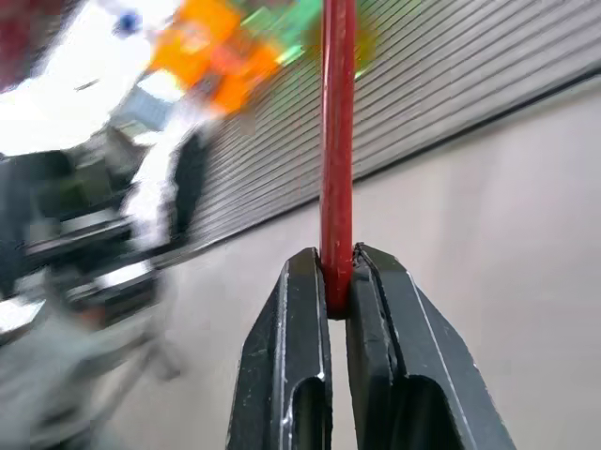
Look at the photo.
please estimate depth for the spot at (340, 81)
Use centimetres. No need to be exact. 8cm
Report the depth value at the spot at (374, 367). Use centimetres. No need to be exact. 6cm
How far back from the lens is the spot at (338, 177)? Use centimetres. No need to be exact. 8cm
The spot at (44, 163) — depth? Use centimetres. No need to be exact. 20cm
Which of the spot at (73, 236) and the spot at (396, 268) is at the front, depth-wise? the spot at (396, 268)
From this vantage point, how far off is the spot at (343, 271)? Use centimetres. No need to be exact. 8cm
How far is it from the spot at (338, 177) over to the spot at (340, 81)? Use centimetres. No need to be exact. 2cm
